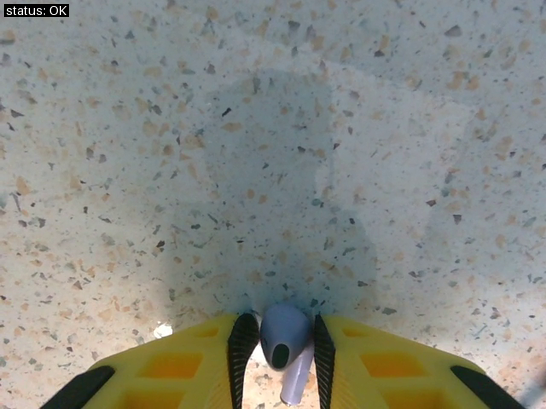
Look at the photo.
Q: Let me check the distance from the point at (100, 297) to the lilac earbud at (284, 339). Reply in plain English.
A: The vector from the point at (100, 297) to the lilac earbud at (284, 339) has a length of 51mm.
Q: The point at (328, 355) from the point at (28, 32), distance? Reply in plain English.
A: A string stretched from the point at (328, 355) to the point at (28, 32) would measure 97mm.
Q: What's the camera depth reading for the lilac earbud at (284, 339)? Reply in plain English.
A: In this image, the depth of the lilac earbud at (284, 339) is roughly 83mm.
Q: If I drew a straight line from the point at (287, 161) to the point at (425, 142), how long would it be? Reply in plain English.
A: distance from the point at (287, 161) to the point at (425, 142) is roughly 34mm
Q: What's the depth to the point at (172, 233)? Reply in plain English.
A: Seen from the camera, the point at (172, 233) lies at a depth of 86mm.
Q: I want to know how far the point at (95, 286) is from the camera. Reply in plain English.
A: The depth at the point at (95, 286) is 89mm.
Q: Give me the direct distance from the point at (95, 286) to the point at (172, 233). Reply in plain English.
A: Taking depth into account, the point at (95, 286) and the point at (172, 233) are 27mm apart.
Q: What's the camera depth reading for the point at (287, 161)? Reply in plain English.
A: From where the picture was taken, the point at (287, 161) is about 82mm away.
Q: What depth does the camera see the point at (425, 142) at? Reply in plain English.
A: The estimated depth of the point at (425, 142) from the camera is 82mm.
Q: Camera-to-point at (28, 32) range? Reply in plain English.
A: The point at (28, 32) is at a depth of 74mm.
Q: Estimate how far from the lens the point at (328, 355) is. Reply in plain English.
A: The distance between the lens and the point at (328, 355) is 71mm.
